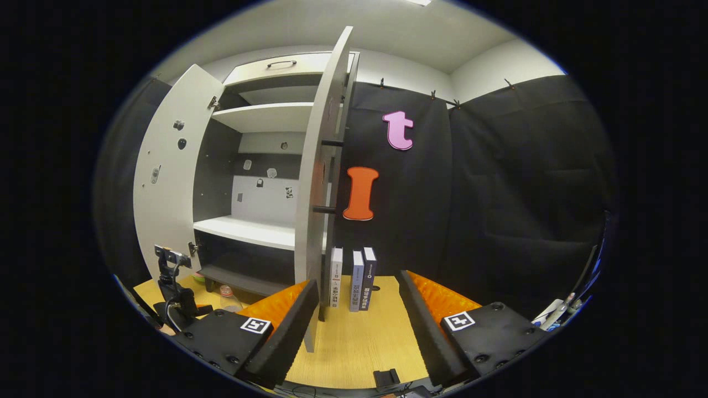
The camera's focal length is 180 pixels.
Q: Estimate how far from the lens the dark bar handle near (332, 177) is. Answer in centimeters.
A: Roughly 45.4 cm
Q: Estimate the true distance between the dark bar handle near (332, 177) and the bottle near (228, 297). Answer in centimeters.
A: Roughly 45.7 cm
Q: Roughly how far is the spot at (276, 156) from the spot at (421, 218) in the actual scene? Answer in centimeters.
A: Roughly 88.3 cm
Q: Which is nearer in depth, the bottle near (228, 297) or the spot at (276, 156)?
A: The bottle near (228, 297)
Q: The spot at (348, 231) closer than the spot at (235, 276)?
A: No
Q: Tell me the distance from the viewpoint to the spot at (431, 264). Answer in centimeters.
A: Roughly 102.0 cm
Q: Is the spot at (421, 218) out past 200 cm from the camera?
A: No
Q: Please tell me the depth of the spot at (410, 254) as seen from the camera. Answer in centimeters.
A: Roughly 102.0 cm
